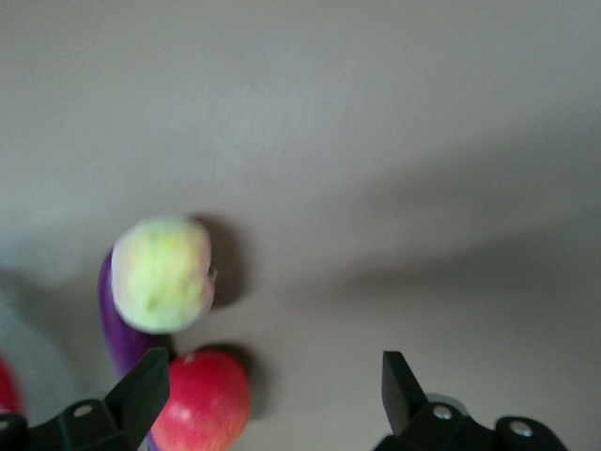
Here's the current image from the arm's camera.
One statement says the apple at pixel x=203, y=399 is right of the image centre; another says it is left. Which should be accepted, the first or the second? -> the second
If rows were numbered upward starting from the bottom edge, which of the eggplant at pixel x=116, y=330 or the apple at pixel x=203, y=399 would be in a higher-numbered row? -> the eggplant
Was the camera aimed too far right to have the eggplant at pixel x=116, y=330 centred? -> yes
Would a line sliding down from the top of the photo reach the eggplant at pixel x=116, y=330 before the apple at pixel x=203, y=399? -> yes
